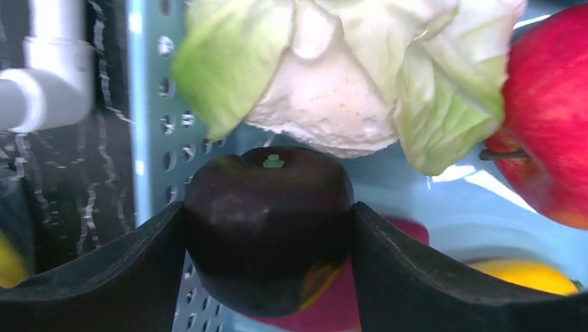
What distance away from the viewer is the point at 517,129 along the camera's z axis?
0.435ft

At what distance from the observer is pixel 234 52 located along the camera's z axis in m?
0.12

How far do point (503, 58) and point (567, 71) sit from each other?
0.71 inches

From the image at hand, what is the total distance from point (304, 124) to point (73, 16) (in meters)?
0.16

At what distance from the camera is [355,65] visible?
0.12m

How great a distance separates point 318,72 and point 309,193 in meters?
0.04

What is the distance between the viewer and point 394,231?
111mm

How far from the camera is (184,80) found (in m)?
0.14

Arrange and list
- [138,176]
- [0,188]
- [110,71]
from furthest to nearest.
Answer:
[0,188] > [110,71] > [138,176]

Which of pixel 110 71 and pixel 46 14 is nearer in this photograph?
pixel 46 14

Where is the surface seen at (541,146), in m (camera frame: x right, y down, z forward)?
(0.079, -0.006, 0.127)

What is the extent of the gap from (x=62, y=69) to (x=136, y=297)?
0.550 feet

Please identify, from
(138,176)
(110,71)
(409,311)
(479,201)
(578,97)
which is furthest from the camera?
(110,71)

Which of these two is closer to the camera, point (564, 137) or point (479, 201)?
point (564, 137)

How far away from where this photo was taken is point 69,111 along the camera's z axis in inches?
8.30

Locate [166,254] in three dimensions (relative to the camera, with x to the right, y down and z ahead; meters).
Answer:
(-0.038, 0.026, 0.112)

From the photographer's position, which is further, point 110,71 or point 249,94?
point 110,71

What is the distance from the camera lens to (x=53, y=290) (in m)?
0.06

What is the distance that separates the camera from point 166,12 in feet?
0.45

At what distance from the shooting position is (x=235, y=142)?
0.22 m

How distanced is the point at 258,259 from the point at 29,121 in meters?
0.16

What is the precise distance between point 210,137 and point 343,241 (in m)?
0.07

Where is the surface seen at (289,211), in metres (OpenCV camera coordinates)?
(-0.001, 0.014, 0.117)
